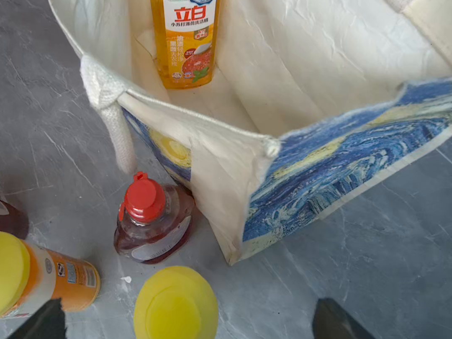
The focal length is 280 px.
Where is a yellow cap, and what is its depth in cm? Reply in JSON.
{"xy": [177, 303], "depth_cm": 15.5}
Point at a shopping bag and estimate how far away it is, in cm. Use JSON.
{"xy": [367, 52], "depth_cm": 21.2}
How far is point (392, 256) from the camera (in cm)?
38.1
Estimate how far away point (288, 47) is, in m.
0.302
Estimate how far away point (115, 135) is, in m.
0.187
